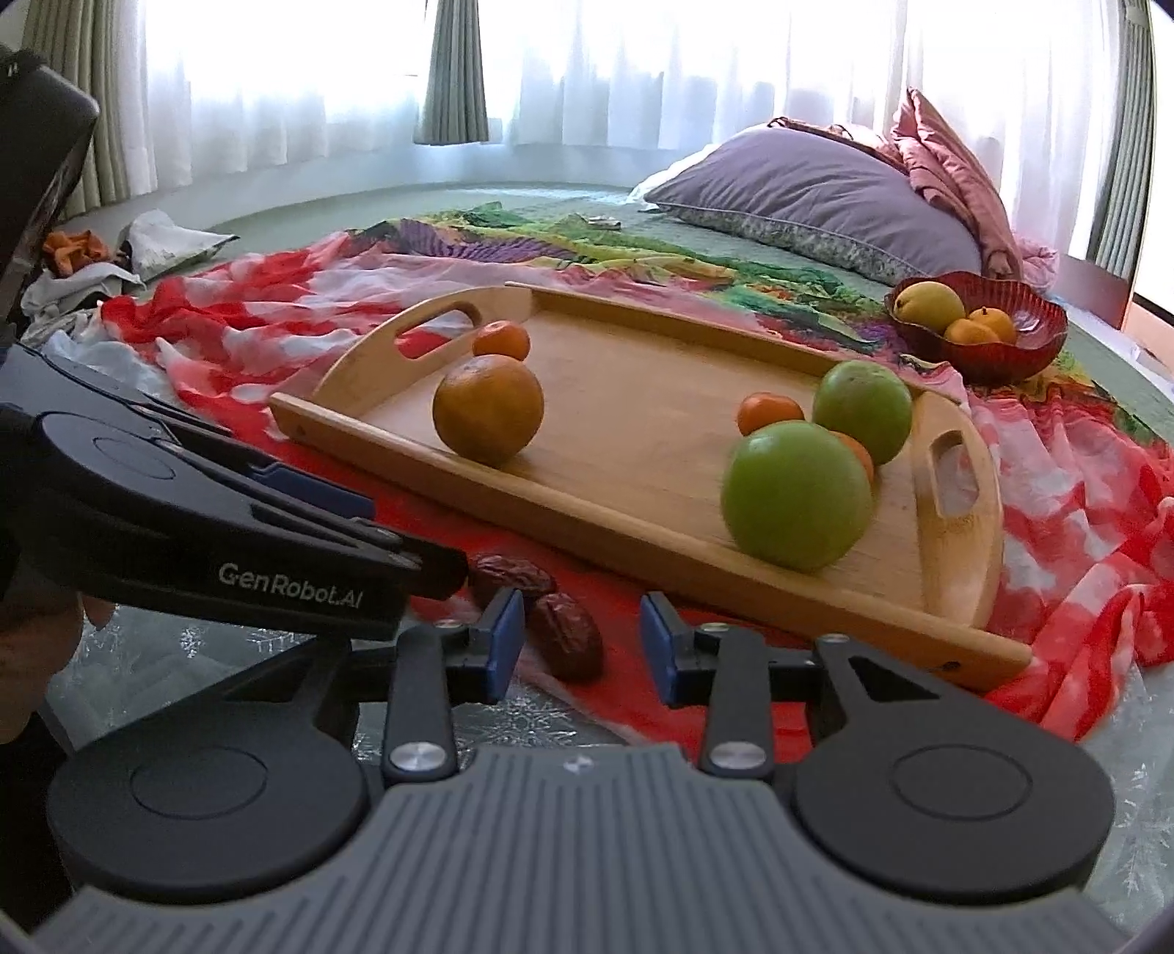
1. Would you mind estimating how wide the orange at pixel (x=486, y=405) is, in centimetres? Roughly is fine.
5 centimetres.
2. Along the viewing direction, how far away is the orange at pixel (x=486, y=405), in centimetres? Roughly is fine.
23 centimetres.
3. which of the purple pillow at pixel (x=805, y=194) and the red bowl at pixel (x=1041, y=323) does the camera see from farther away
The purple pillow.
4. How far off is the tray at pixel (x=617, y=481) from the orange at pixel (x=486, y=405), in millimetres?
71 millimetres.
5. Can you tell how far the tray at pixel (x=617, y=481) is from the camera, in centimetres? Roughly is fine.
26 centimetres.
